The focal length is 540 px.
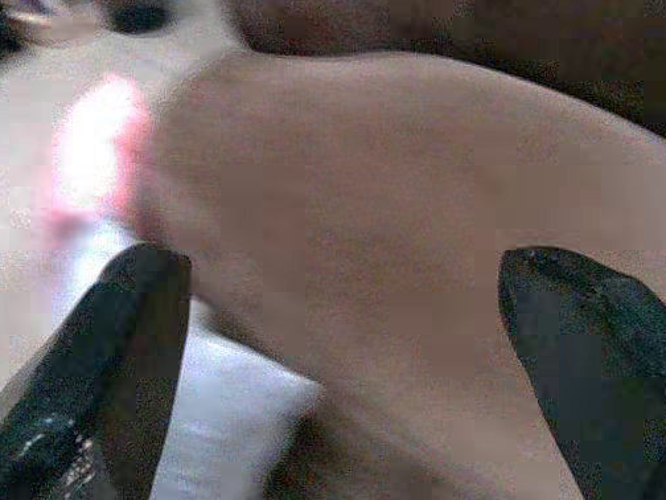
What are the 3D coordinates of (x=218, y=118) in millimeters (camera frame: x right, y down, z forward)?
(-120, -137, 546)

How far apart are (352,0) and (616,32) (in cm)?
30.7

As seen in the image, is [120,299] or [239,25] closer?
[120,299]

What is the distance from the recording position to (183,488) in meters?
0.40

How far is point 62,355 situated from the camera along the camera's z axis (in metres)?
0.06

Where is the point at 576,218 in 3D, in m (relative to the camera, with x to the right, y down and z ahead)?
(0.212, -0.028, 0.475)

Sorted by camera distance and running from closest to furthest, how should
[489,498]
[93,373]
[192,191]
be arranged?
[93,373], [489,498], [192,191]

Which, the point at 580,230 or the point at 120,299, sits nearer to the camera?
the point at 120,299

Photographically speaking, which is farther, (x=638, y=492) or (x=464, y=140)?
(x=464, y=140)

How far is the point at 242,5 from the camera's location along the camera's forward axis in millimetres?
640

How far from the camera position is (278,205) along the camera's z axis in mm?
460

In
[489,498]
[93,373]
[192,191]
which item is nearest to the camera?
[93,373]

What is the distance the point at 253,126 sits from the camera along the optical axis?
1.726ft

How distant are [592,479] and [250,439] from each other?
0.33 meters

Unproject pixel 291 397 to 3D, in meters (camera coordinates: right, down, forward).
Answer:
(-0.029, 0.102, 0.373)

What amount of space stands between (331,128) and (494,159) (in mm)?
160

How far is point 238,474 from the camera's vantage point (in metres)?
0.39

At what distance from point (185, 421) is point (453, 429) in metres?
0.19

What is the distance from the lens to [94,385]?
0.06m

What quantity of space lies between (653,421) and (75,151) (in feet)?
1.85

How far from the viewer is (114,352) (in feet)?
0.21

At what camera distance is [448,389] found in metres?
0.37

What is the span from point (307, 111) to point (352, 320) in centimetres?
24.3
